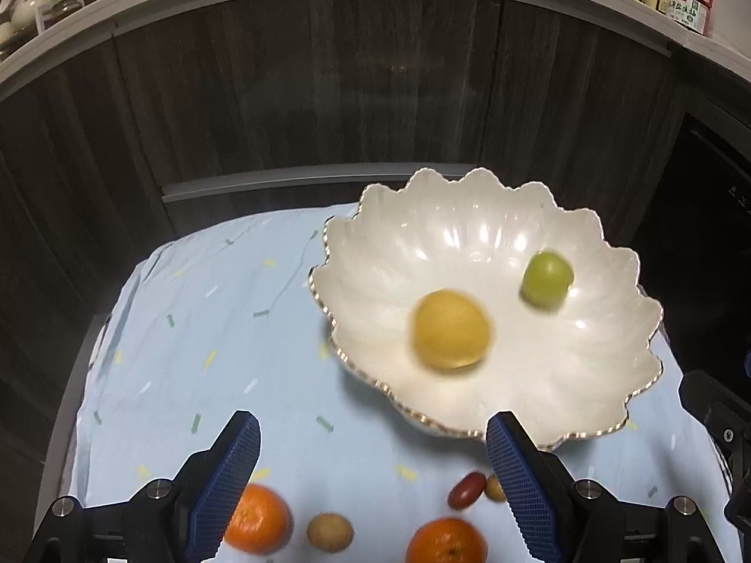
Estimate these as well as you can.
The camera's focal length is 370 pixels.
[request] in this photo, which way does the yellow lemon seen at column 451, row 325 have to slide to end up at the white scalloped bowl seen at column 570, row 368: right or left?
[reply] Right
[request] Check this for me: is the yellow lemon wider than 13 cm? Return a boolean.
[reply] False
